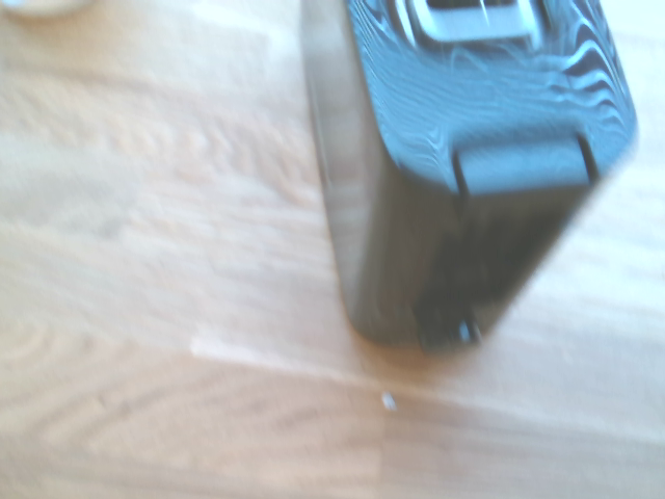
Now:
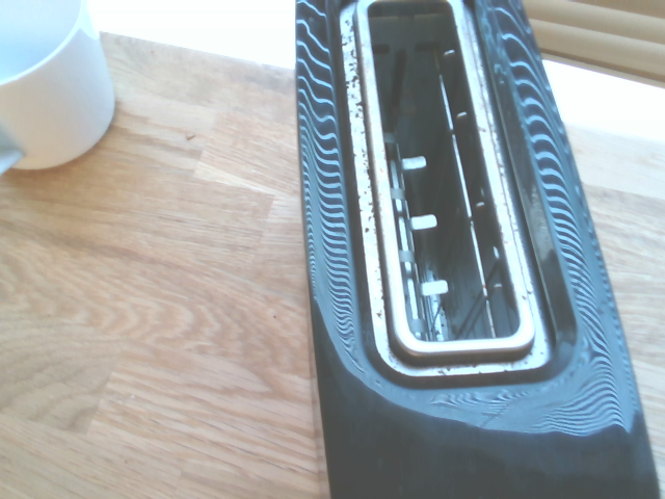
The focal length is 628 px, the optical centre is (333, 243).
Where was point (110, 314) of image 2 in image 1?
[130, 140]
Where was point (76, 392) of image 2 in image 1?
[107, 208]
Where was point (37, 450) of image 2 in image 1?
[78, 258]
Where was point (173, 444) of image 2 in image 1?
[202, 248]
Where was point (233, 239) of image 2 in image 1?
[238, 75]
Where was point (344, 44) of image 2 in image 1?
out of view
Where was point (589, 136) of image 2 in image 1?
out of view
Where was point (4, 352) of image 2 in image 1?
[33, 178]
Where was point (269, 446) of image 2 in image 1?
[289, 246]
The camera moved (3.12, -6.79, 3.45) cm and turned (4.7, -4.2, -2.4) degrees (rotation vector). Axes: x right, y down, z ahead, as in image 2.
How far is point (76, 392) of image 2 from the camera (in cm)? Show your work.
In image 1: (107, 208)
Lens distortion: small
Without the rotation = (107, 208) rotated by (-4.7, 4.2, 2.4) degrees = (159, 252)
Disparity in y = 252 − 392 = -140 px
Pixels from centre = 252 − 243 = 9 px
Depth = (focal length × move down − pixels from centre × move ahead) / disparity = (628 × (-6.79) − 9 × 3.45) / (-140) = (-4264.12 − 31.05) / (-140) = -4295.17 / (-140) = 30.7 cm
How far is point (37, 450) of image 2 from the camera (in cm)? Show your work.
In image 1: (78, 258)
Lens distortion: small
Without the rotation = (78, 258) rotated by (-4.7, 4.2, 2.4) degrees = (128, 299)
Disparity in y = 299 − 450 = -151 px
Pixels from centre = 299 − 243 = 56 px
Depth = (focal length × move down − pixels from centre × move ahead) / disparity = (628 × (-6.79) − 56 × 3.45) / (-151) = (-4264.12 − 193.2) / (-151) = -4457.32 / (-151) = 29.5 cm
